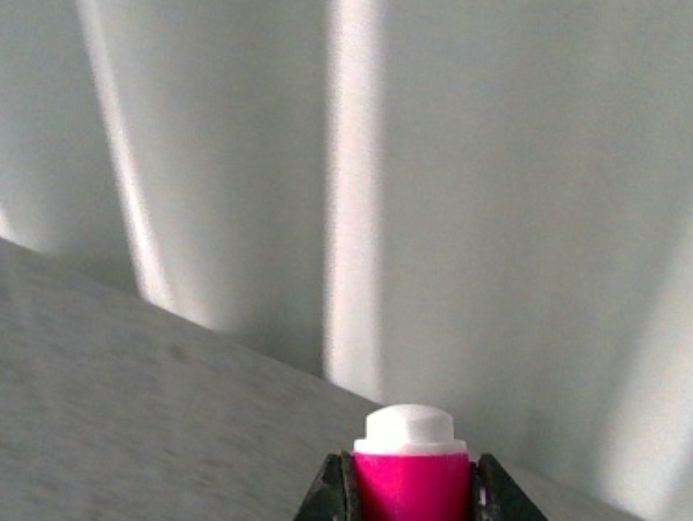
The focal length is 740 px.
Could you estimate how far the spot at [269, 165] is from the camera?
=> From the lens, the spot at [269, 165] is about 0.388 m away.
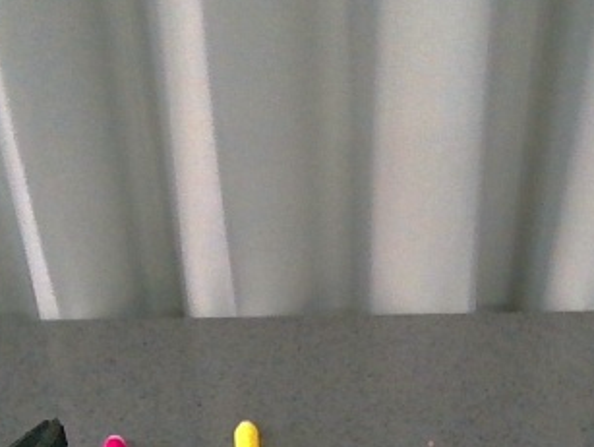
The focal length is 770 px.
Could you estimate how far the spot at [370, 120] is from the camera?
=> From the lens, the spot at [370, 120] is about 0.616 m away.
